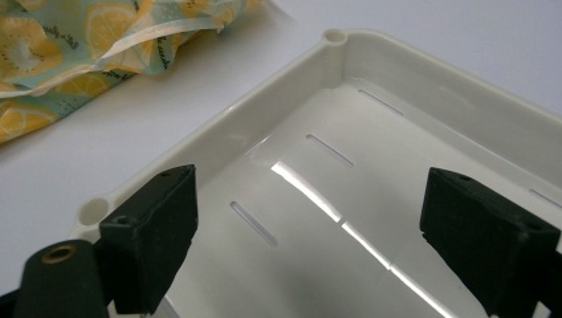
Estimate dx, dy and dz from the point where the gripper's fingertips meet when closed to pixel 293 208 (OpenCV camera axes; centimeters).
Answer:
(-0.2, 2.1, 4.4)

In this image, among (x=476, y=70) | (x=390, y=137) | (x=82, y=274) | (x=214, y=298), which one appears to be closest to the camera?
(x=82, y=274)

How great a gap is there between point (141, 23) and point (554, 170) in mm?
243

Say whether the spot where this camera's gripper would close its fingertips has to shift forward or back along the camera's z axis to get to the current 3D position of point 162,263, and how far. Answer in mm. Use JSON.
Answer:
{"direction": "back", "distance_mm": 39}

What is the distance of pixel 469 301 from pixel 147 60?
0.220 m

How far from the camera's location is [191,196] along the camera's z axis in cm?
9.1

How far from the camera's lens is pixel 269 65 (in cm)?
21.8

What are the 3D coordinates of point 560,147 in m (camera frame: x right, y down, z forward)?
(0.143, -0.006, 0.147)

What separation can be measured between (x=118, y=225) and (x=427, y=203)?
0.089 meters

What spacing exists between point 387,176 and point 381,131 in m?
0.032

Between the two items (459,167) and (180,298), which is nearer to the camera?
(180,298)

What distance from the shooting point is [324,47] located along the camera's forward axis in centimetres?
17.5

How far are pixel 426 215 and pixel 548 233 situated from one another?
0.114 feet

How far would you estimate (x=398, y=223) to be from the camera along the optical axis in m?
0.150

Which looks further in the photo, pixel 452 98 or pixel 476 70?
pixel 476 70

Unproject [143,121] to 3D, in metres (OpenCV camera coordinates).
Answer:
(-0.092, -0.025, 0.194)

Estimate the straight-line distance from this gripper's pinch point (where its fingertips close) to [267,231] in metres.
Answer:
0.052

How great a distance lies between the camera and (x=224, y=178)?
16.7 centimetres

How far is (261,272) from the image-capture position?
0.140 m

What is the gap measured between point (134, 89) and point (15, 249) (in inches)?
4.71

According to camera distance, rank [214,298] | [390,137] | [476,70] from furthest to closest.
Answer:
[476,70] → [390,137] → [214,298]

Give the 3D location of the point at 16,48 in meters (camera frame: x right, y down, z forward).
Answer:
(-0.170, -0.071, 0.185)

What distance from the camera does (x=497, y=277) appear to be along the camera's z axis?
0.224 ft

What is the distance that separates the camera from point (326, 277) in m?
0.138

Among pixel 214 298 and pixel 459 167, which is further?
pixel 459 167

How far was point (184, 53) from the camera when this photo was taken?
0.229 m

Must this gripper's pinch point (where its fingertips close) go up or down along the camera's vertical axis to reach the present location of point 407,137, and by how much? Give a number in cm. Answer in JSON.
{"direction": "up", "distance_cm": 2.0}
